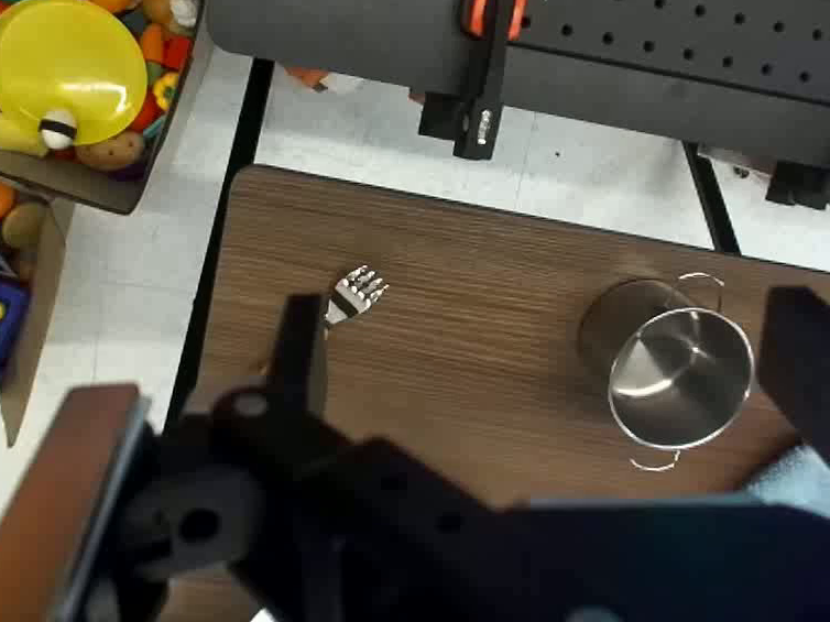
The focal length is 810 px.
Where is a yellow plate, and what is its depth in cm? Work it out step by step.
Position in the image: (62, 56)
Edges: (52, 109), (85, 1)
Apparent span = √((85 − 52)² + (109 − 1)²) = 113 px
True span ≈ 14.8 cm
Distance from the camera = focal length × true span / apparent span = 810 × 14.8 / 113 = 106.1 cm
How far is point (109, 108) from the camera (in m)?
1.077
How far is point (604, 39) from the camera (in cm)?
49.2
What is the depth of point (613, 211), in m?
1.375
